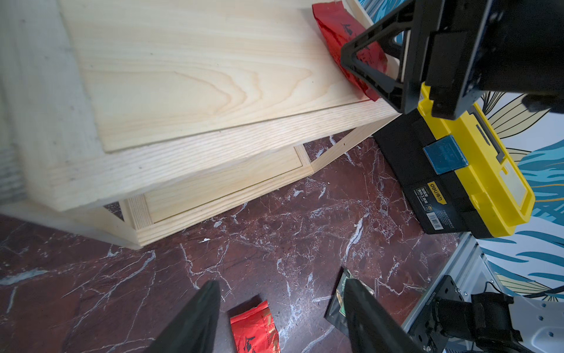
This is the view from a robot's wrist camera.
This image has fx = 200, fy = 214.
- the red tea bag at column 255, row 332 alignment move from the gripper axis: left 0.035 m and down 0.208 m
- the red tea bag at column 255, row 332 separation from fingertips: 0.228 m
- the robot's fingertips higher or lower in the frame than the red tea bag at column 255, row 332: higher
